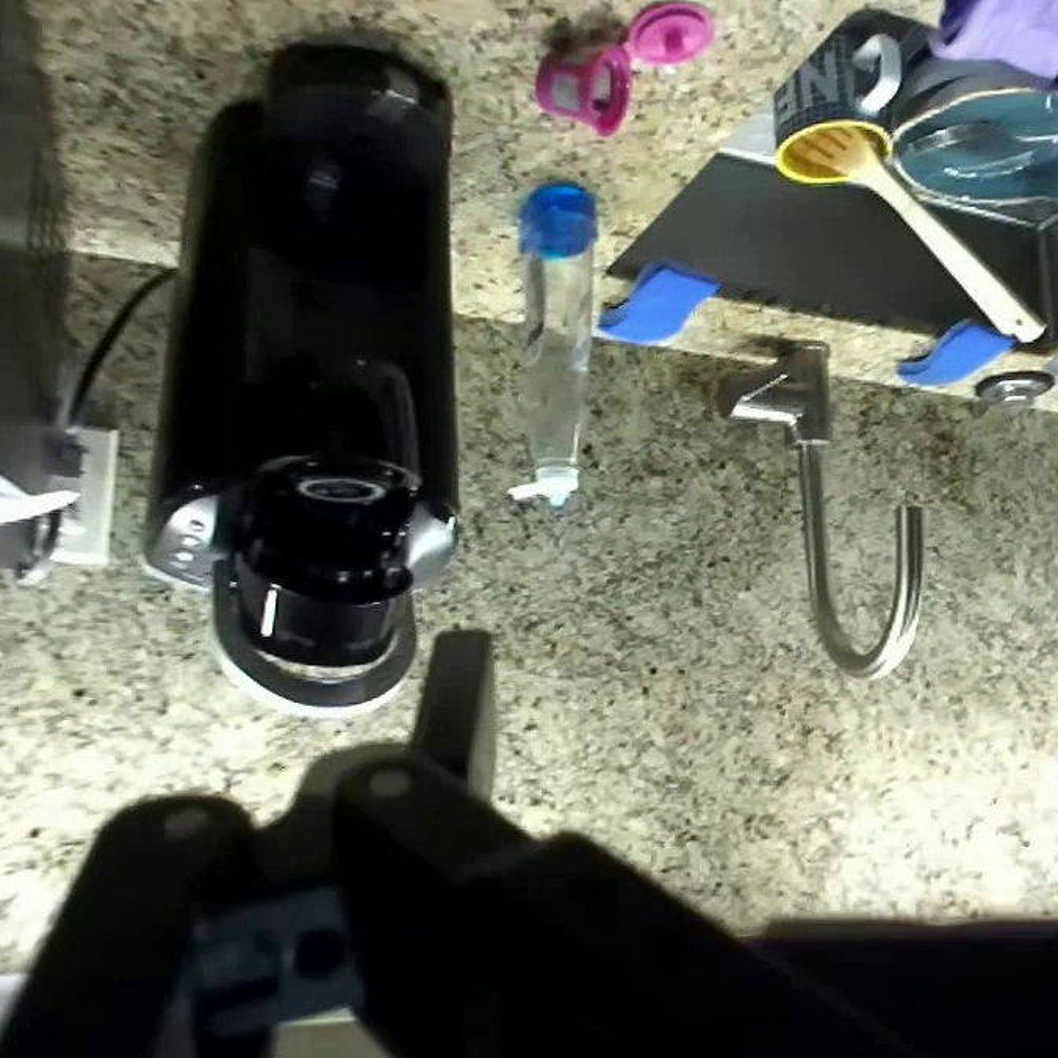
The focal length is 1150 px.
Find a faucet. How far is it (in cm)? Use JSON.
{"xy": [773, 396], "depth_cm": 115.4}
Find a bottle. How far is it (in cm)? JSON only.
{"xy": [559, 213], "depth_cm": 88.1}
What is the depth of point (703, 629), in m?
1.142
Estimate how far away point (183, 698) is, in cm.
94.5
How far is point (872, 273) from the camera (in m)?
1.110
